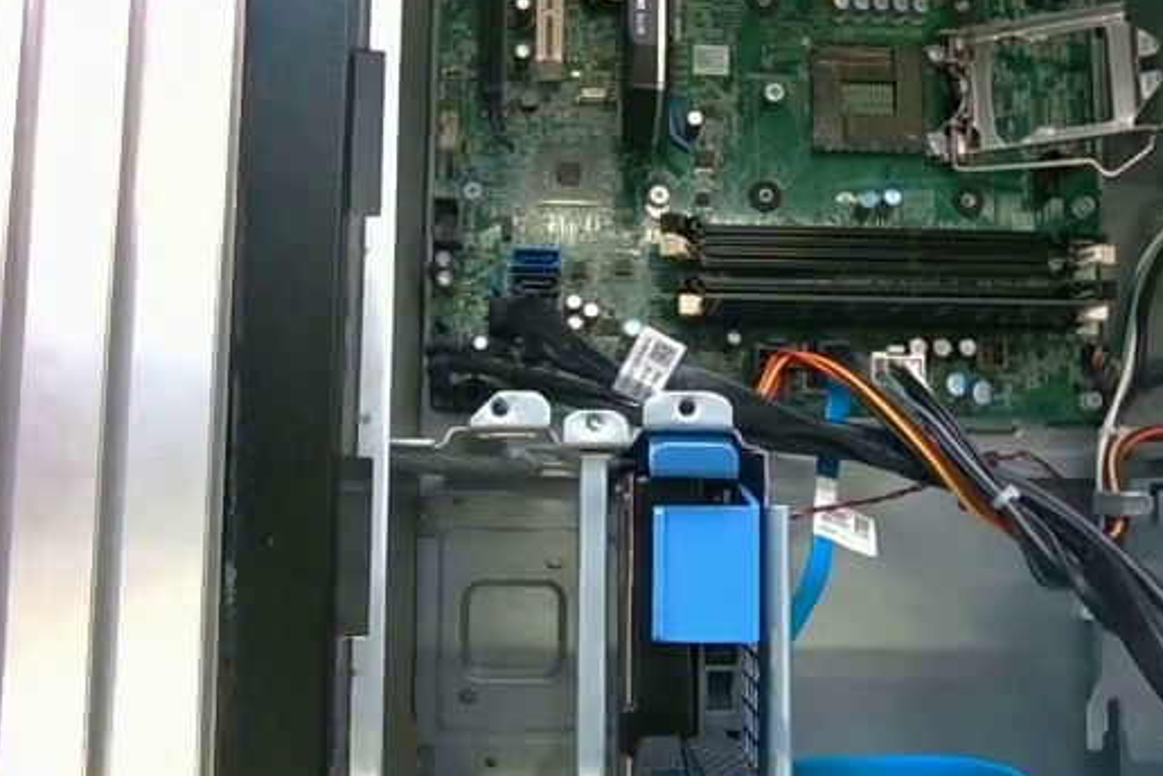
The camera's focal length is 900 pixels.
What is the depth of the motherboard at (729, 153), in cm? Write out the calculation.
True size ~ 22.7 cm
Endpoints: (436, 153), (1067, 153)
Size in the image = 1067 - 436 = 631 px
Depth = focal length * true size / size in the image = 900 * 22.7 / 631 = 32.4 cm
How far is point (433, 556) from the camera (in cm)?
32.3
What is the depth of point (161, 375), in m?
0.328
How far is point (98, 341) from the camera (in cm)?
32.8
